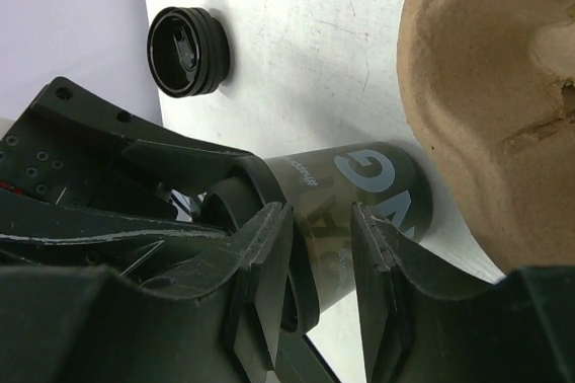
[request] Moving a pointer leftward across the image, is the brown pulp carrier at pixel (506, 85) reached after the dark lettered cup at pixel (390, 192)?
[reply] no
[request] Should the camera pan left to bring the brown pulp carrier at pixel (506, 85) to the centre of the shot?
[reply] no
[request] If a ripple spread out evenly in all directions from the camera, which object would it pass second, the dark lettered cup at pixel (390, 192) or the brown pulp carrier at pixel (506, 85)?
[reply] the dark lettered cup
[request] Would a person facing the camera need to reach to their left to get the dark lettered cup at pixel (390, 192)?
[reply] yes
